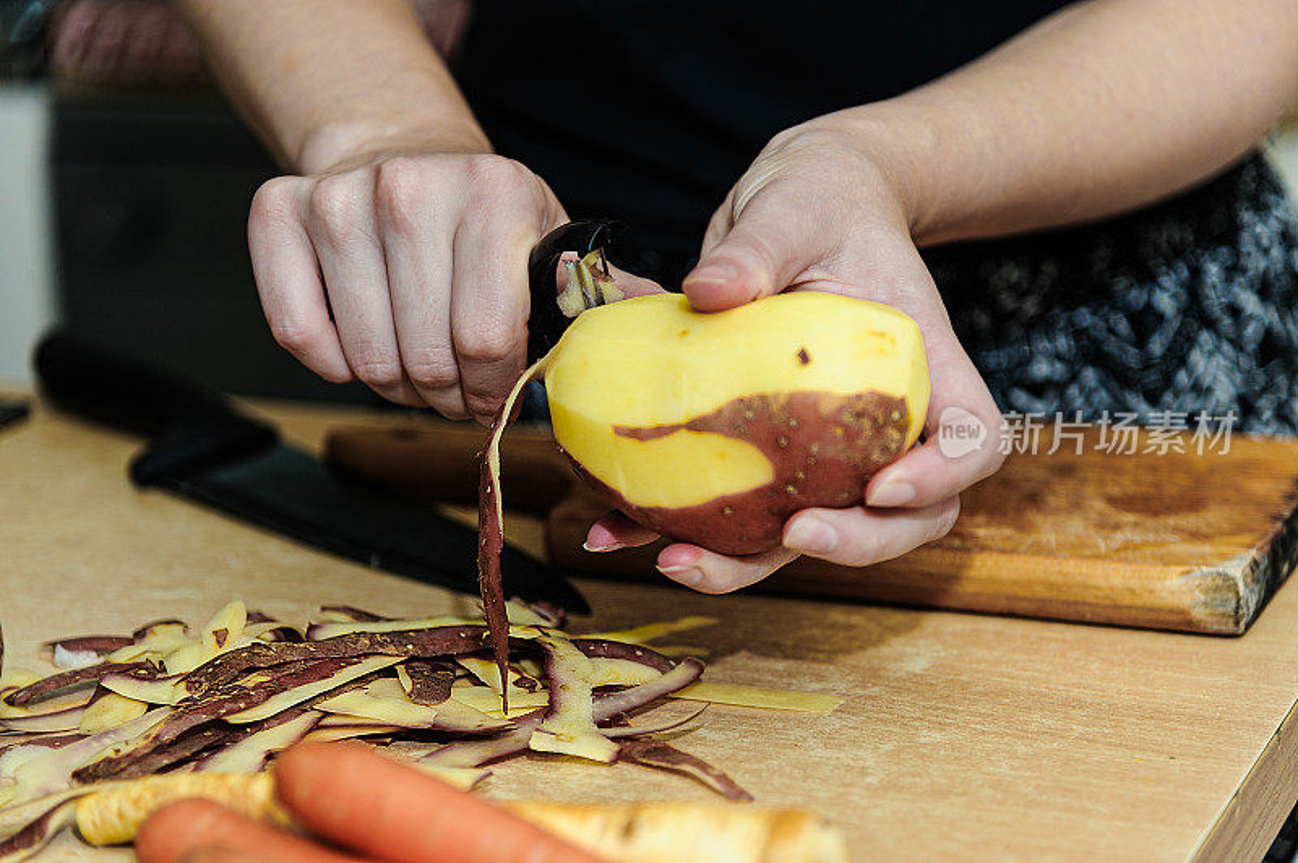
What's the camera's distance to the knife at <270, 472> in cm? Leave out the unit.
79.7
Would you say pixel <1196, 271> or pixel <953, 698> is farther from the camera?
pixel <1196, 271>
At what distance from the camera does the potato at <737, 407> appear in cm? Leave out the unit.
56.2
